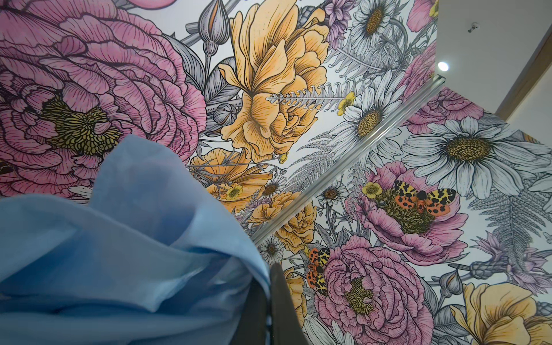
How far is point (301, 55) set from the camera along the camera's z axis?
0.39 metres

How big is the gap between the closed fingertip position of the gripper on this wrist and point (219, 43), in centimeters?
33.0

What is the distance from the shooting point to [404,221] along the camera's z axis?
63.4 cm

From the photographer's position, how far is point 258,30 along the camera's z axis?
0.33 m

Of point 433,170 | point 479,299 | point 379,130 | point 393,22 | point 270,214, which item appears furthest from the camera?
point 270,214

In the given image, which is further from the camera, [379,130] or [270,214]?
[270,214]

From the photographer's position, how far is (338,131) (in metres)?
0.64

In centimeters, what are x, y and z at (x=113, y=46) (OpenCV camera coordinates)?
(-20.6, -14.9, 25.6)

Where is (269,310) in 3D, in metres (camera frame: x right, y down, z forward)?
(0.000, 0.051, 0.074)

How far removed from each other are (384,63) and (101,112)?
0.64 meters

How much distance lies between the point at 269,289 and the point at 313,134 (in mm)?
548

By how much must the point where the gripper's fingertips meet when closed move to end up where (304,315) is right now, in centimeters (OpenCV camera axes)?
(13.7, 48.8, 65.2)

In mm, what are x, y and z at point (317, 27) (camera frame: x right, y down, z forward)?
(91, -247, 368)

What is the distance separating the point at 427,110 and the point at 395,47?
300 mm

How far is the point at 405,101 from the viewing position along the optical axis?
0.69 metres

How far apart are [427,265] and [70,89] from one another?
35.04 inches

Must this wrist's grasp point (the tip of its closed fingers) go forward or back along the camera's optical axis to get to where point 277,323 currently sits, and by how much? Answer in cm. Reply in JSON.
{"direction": "back", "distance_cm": 3.3}

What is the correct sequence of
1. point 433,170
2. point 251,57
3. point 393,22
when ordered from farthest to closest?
1. point 433,170
2. point 393,22
3. point 251,57

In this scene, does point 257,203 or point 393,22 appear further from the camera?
point 257,203

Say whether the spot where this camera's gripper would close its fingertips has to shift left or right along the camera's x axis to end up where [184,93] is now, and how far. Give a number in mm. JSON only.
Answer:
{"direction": "left", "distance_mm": 147}

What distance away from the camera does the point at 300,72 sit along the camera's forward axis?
0.42m

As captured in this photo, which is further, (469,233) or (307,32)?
(469,233)

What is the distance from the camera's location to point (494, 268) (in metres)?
0.50

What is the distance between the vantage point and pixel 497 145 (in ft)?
1.80

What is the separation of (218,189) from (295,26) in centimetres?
41.2

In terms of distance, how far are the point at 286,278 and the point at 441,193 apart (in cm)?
62.9

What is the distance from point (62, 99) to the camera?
0.884 feet
